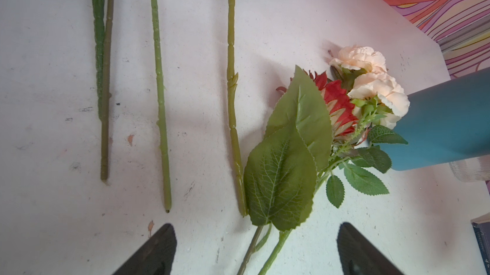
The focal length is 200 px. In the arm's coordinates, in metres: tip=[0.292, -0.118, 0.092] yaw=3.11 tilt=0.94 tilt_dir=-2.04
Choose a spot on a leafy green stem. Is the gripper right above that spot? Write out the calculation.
Leafy green stem: at (259, 228)
Where the gripper would land: (204, 223)
Offset right in the picture ≈ 0.040 m
Offset up in the picture ≈ -0.005 m
Picture right, in the arm's axes = (cos(yaw), sin(yaw)) = (cos(3.11), sin(3.11)) = (-1.000, 0.032)
Picture up, in the arm's axes = (-sin(yaw), cos(yaw)) = (-0.032, -1.000)
Move = offset right · picture right + offset up · picture up = 0.040 · (-1.000, 0.032) + (-0.005) · (-0.032, -1.000) = (-0.040, 0.006) m
Goal = tip + move = (0.292, -0.118) + (-0.040, 0.006) = (0.252, -0.112) m
Distance to move = √((-0.040)² + 0.006²) = 0.040 m
Lined up (within 0.02 m)? 0.040 ≥ 0.02, so no
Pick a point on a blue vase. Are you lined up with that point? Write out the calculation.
Blue vase: at (466, 118)
Where the gripper would land: (204, 223)
Offset right in the picture ≈ 0.247 m
Offset up in the picture ≈ 0.092 m
Picture right, in the arm's axes = (cos(yaw), sin(yaw)) = (cos(3.11), sin(3.11)) = (-1.000, 0.032)
Picture up, in the arm's axes = (-sin(yaw), cos(yaw)) = (-0.032, -1.000)
Move = offset right · picture right + offset up · picture up = 0.247 · (-1.000, 0.032) + 0.092 · (-0.032, -1.000) = (-0.250, -0.084) m
Goal = tip + move = (0.292, -0.118) + (-0.250, -0.084) = (0.042, -0.202) m
Distance to move = √((-0.250)² + (-0.084)²) = 0.264 m
Lined up (within 0.02 m)? 0.264 ≥ 0.02, so no
